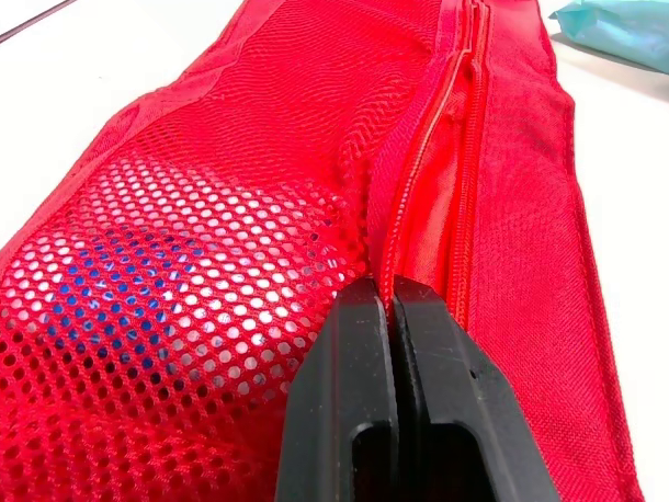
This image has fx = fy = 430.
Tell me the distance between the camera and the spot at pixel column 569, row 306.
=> 11.2 centimeters.
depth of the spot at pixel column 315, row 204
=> 11.4 centimeters.
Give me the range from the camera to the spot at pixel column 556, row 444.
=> 9.0 centimeters.
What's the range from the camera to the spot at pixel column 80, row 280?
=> 10.2 centimeters.
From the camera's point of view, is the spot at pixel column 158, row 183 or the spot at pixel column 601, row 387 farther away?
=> The spot at pixel column 158, row 183.
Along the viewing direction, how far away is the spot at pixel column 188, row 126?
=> 14.0 centimeters.
